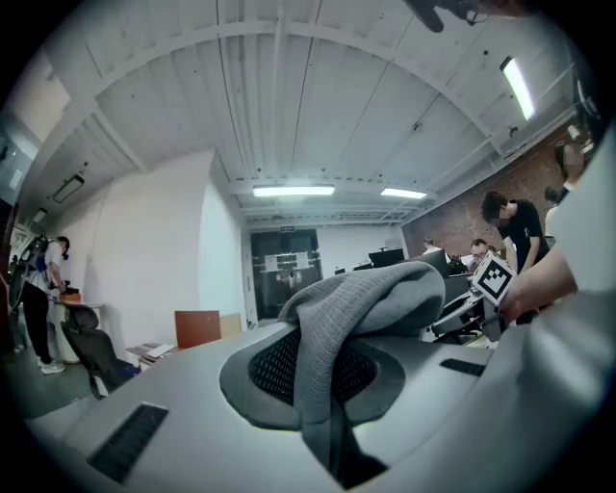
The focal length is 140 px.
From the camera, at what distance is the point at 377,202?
11.654ft

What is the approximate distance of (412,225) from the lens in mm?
4241

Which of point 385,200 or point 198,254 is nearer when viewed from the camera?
point 198,254

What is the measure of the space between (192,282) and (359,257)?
4.082 m

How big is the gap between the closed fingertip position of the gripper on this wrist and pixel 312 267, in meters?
4.096

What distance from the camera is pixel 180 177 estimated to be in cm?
131.4

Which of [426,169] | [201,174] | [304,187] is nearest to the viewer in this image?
[201,174]

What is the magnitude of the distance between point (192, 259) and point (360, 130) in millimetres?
2470

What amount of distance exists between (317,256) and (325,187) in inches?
98.43

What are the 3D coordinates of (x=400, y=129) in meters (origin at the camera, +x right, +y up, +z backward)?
(1.314, 1.664, -1.489)

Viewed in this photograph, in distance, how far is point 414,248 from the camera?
4209 mm

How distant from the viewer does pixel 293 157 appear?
194.8 centimetres

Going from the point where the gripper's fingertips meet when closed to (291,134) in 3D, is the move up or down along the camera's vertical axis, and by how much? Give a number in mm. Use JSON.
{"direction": "up", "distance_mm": 1492}

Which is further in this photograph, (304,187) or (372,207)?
(372,207)

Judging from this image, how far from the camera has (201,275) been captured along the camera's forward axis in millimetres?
1176

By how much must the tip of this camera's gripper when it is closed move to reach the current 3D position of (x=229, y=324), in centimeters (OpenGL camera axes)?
(-78.4, -71.0, -115.4)

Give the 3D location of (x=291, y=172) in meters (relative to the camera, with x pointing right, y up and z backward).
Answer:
(-0.265, 1.265, -2.275)

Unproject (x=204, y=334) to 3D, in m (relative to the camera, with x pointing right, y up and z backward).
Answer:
(-0.864, -0.732, -0.973)

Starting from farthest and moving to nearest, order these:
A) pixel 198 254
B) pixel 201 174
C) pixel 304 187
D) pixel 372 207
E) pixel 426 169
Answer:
pixel 372 207
pixel 426 169
pixel 304 187
pixel 201 174
pixel 198 254

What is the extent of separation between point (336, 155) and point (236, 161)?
1.503m

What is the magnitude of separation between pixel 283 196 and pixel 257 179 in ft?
2.433

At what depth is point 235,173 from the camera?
2.058m

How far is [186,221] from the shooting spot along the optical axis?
121.2 cm

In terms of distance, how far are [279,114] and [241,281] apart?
2597mm

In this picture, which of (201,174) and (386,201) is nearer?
(201,174)

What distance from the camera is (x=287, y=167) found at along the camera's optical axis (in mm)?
2128

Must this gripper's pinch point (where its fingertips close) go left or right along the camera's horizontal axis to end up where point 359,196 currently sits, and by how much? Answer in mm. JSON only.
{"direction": "right", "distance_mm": 1250}
